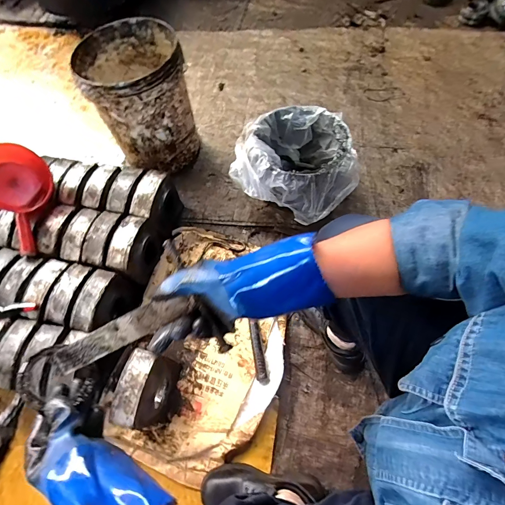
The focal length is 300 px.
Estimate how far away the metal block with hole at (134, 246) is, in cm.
85.0
